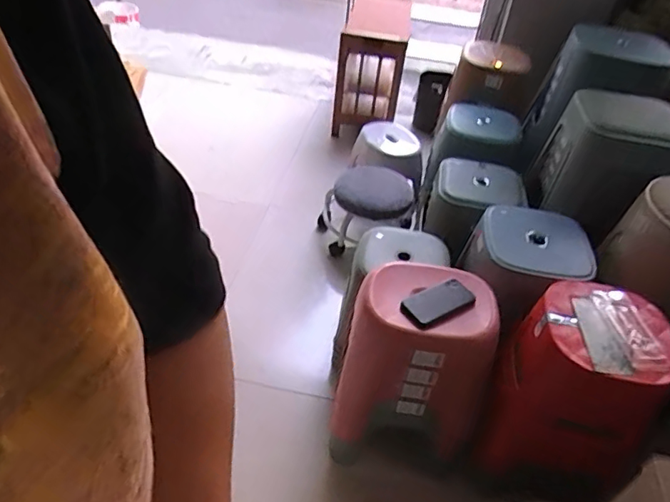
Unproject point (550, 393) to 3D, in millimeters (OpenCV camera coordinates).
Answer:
(447, 296, 1068)

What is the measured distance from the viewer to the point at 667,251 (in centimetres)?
121.5

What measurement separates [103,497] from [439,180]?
158.7 cm

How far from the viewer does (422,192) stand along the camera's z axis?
187.7 cm

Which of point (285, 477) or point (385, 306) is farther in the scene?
point (285, 477)

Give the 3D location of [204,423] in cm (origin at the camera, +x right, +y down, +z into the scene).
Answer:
(-8.2, 10.9, 33.1)

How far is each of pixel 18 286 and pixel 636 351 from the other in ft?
3.60

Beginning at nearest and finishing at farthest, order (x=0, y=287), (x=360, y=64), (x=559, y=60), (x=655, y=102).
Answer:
(x=0, y=287), (x=655, y=102), (x=559, y=60), (x=360, y=64)

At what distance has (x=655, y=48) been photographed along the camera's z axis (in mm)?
1533

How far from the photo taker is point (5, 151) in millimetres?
153

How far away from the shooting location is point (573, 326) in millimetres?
1054

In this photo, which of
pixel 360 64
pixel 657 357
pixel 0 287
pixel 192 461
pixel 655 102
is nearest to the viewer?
pixel 0 287

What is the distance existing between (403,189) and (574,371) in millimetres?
1053

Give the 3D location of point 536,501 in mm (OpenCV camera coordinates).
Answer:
(420, 523, 1078)

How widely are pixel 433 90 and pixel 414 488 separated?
1858mm

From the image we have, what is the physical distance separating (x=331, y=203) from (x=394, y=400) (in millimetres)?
948

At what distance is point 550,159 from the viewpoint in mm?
1603

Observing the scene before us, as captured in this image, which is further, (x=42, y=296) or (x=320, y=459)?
(x=320, y=459)

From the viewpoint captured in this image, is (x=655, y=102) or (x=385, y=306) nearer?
(x=385, y=306)

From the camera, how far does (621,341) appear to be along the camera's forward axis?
39.92 inches

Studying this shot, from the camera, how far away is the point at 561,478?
41.64 inches

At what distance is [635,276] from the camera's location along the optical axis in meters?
1.33

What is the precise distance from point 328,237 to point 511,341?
0.91m
